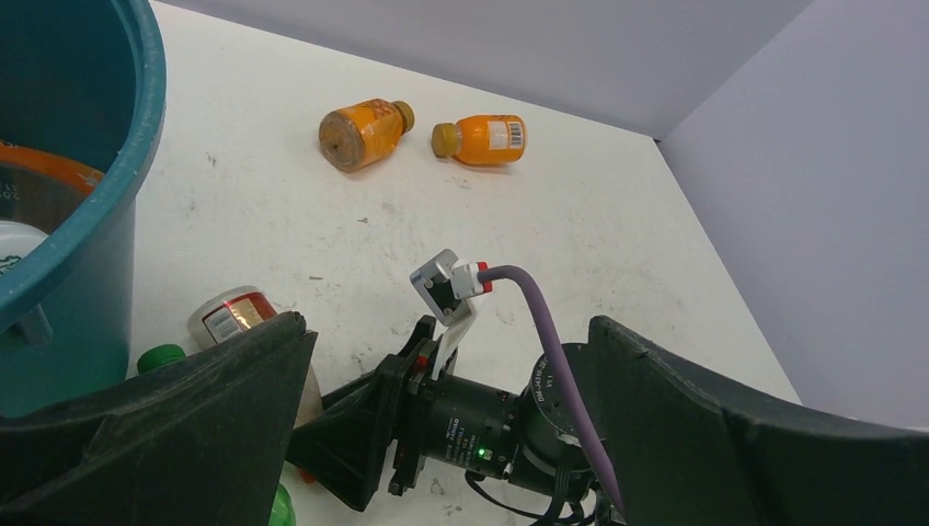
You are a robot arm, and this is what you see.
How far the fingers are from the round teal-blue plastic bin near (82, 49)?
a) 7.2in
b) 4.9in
a
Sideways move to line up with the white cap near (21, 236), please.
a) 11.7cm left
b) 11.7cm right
a
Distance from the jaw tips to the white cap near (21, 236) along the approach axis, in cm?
0.6cm
